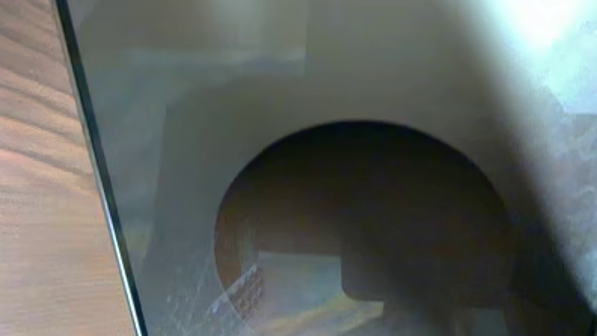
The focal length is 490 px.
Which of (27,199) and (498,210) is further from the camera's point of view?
(27,199)

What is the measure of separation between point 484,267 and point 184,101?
53mm

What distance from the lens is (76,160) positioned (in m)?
0.277

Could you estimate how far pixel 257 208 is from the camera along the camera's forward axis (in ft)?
0.257

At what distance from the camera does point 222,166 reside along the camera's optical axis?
0.252 feet

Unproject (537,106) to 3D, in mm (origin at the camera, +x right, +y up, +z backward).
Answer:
(34, 9, -66)

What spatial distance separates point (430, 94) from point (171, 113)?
3.8cm

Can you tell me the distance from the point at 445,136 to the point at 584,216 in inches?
1.01

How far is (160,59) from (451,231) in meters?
0.050

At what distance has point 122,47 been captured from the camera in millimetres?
72

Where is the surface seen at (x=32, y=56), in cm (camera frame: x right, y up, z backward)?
(-12.2, 5.1, -24.7)

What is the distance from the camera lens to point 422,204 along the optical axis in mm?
74

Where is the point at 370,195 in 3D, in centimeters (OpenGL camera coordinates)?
(1.1, -0.4, -7.5)

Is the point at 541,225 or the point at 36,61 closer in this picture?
the point at 541,225

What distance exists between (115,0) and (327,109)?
3.2cm

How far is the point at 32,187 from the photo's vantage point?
10.22 inches

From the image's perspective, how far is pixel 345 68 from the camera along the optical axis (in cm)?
6.9

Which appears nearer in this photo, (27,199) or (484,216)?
(484,216)

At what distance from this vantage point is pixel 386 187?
74 mm

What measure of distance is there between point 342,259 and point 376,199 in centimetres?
1.2

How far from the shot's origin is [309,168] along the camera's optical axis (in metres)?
0.075
